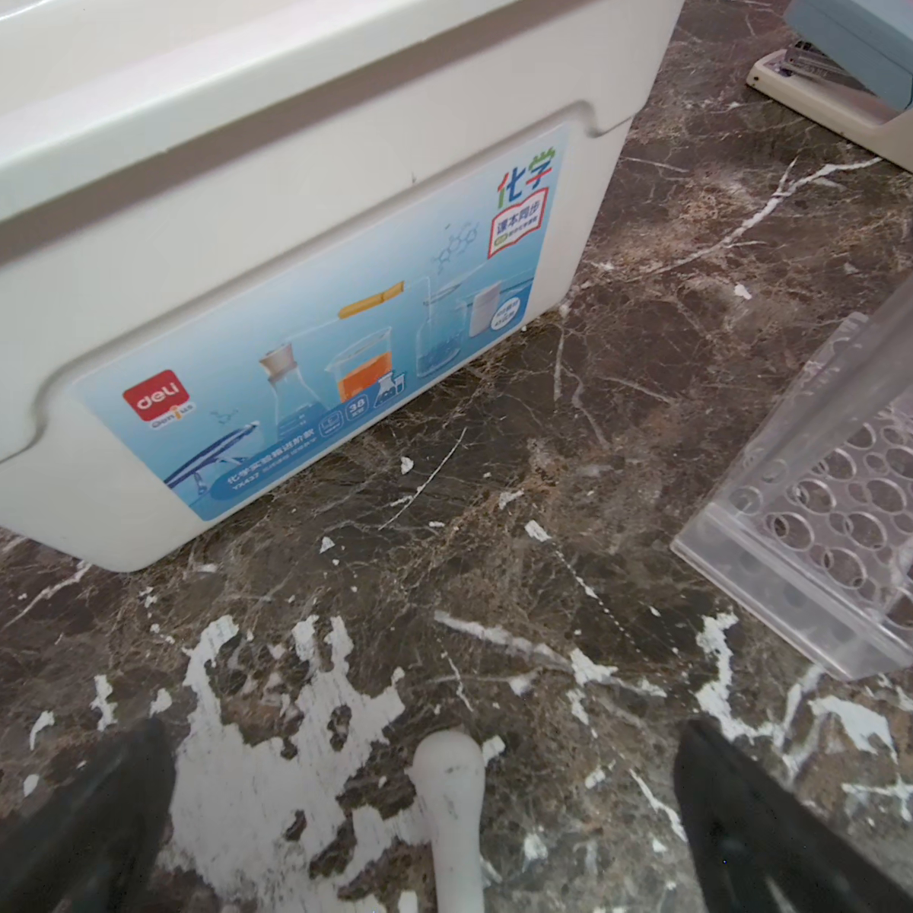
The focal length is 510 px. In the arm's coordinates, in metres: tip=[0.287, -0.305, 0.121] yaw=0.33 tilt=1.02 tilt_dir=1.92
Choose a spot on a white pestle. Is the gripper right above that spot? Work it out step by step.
White pestle: pixel (445, 771)
Spot straight below the gripper: (422, 772)
Error right in the image ≈ 0.008 m
Error up in the image ≈ 0.001 m
Image right, in the arm's axes = (cos(yaw), sin(yaw)) = (cos(0.33), sin(0.33)) = (0.946, 0.324)
Image up, in the arm's axes = (-sin(yaw), cos(yaw)) = (-0.324, 0.946)
Move = error right × image right + error up × image up = 0.008 × (0.946, 0.324) + 0.001 × (-0.324, 0.946) = (0.007, 0.004) m
New position = tip + move = (0.287, -0.305) + (0.007, 0.004) = (0.294, -0.301) m
Distance to move = √(0.007² + 0.004²) = 0.008 m
Lined up (within 0.02 m)? 0.008 < 0.02, so yes
